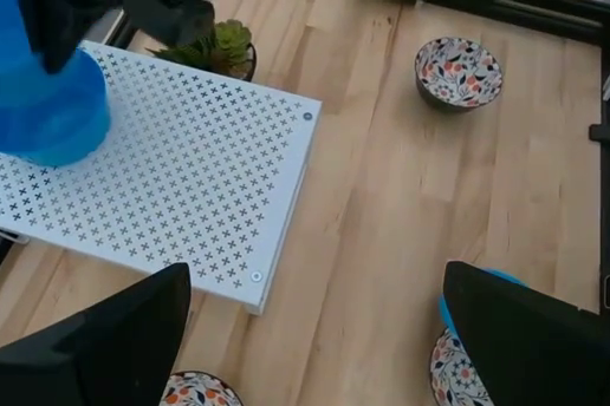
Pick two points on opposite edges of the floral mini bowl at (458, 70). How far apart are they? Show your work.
Physical size ≈ 11.4 cm
Edges: (416, 74), (501, 74)
Apparent size = 501 − 416 = 85 px
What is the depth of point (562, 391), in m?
0.069
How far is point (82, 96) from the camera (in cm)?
33.1
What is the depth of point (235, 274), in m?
0.331
